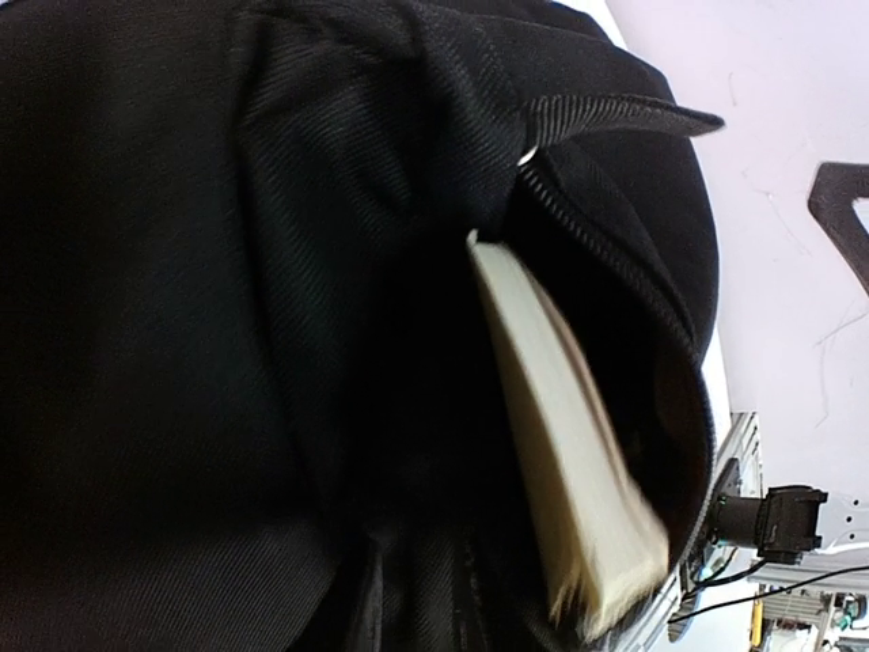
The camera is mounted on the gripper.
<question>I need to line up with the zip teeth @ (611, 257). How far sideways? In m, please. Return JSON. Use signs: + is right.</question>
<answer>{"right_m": 0.034}</answer>
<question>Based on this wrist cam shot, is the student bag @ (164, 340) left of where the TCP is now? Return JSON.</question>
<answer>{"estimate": true}</answer>
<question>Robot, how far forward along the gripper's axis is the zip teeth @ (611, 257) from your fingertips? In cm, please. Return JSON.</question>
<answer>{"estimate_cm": 1.5}</answer>
